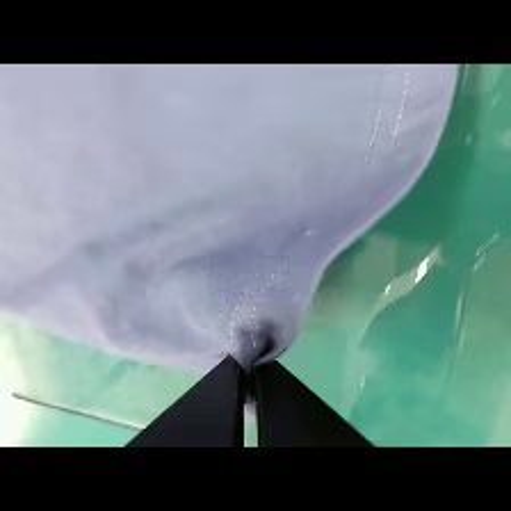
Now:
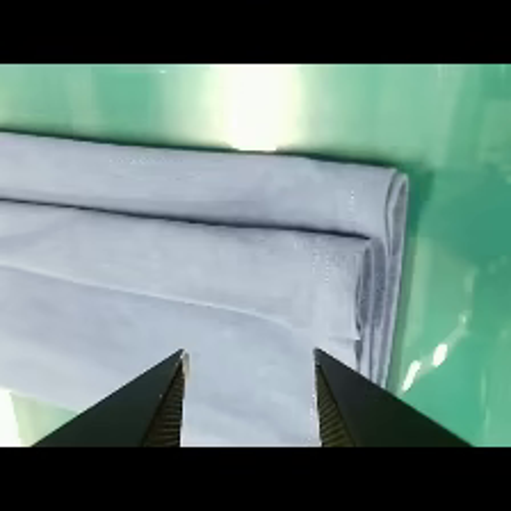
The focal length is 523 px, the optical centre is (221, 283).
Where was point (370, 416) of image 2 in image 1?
on the gripper
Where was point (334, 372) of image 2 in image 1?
on the gripper
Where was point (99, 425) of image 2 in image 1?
on the gripper
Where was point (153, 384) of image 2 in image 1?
on the gripper
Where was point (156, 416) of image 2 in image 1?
on the gripper
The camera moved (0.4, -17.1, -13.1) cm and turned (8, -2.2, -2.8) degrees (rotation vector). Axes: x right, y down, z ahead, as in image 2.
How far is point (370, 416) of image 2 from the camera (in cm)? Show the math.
Match in image 1: it moves with the camera, so can't triangulate
Estimated depth ~ 11.7 cm
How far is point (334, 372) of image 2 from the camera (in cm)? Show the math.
Match in image 1: it moves with the camera, so can't triangulate
Estimated depth ~ 14.4 cm
